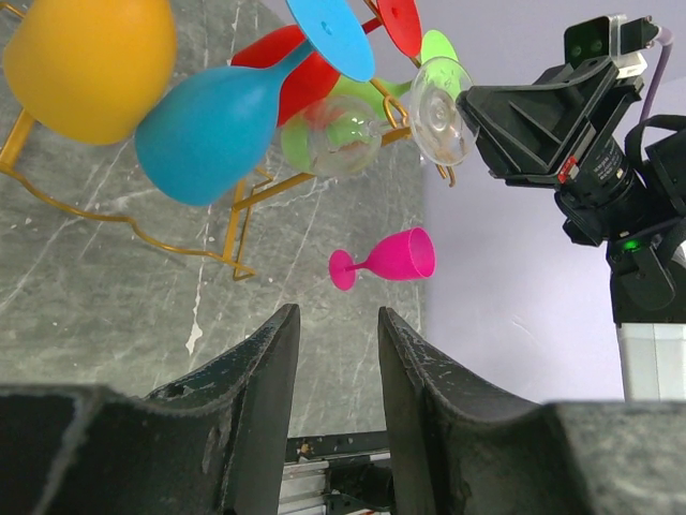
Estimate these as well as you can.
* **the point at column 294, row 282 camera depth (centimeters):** 66.7
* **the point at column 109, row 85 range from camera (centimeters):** 23.7
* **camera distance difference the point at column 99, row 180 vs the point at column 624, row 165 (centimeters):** 13.0
